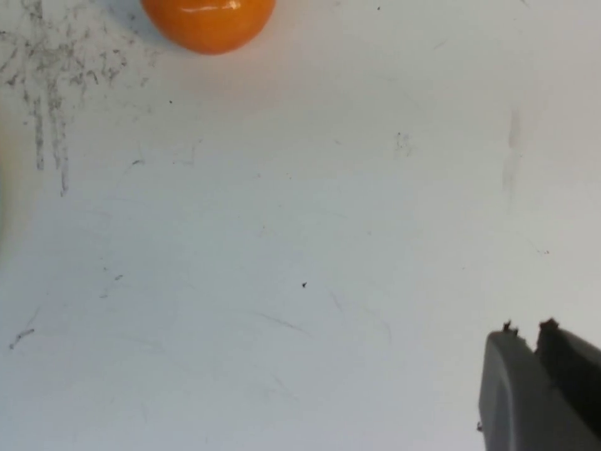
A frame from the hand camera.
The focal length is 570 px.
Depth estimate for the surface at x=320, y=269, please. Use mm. 335
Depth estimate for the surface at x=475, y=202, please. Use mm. 342
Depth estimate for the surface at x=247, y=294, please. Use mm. 332
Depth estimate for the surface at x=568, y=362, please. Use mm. 94
